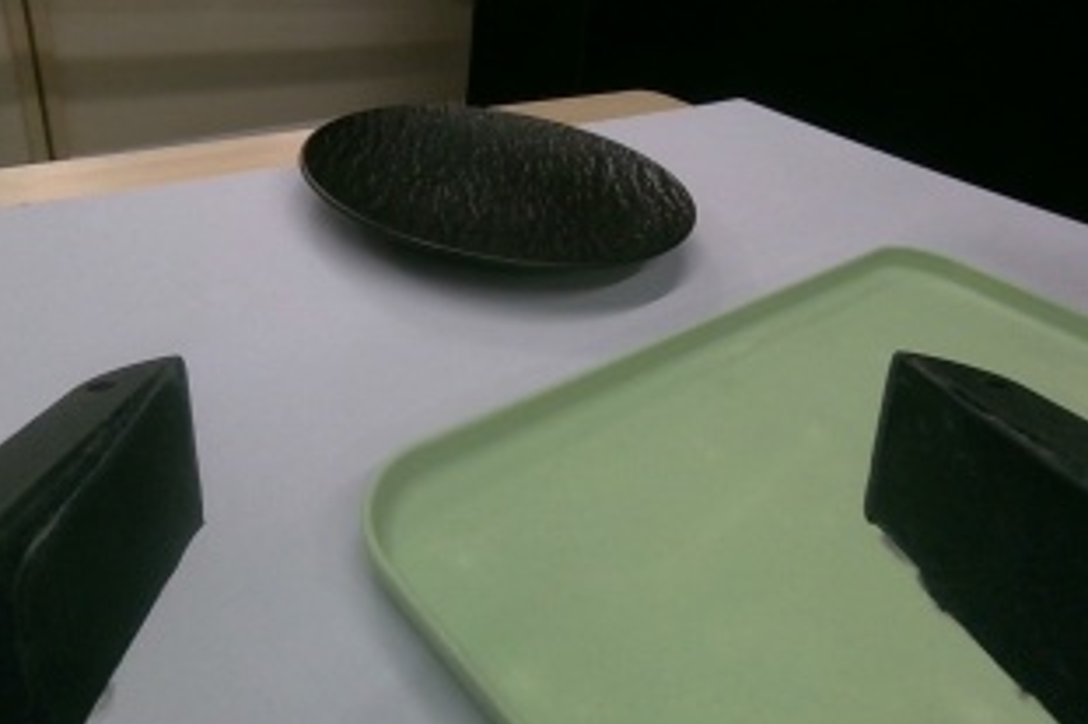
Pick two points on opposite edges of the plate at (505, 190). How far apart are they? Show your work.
Real size ~ 20.6 cm
Edge pixels: (301, 157), (695, 217)
Size in the image = sqrt((695 - 301)**2 + (217 - 157)**2) = 399 px
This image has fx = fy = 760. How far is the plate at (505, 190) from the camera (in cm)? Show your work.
Distance from the camera = focal length * real size / size in the image = 760 * 20.6 / 399 = 39.2 cm
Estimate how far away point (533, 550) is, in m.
0.22
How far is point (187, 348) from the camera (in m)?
0.28
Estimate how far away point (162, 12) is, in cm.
142.0
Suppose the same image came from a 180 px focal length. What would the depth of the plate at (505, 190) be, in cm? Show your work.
Distance from the camera = focal length * real size / size in the image = 180 * 20.6 / 399 = 9.3 cm
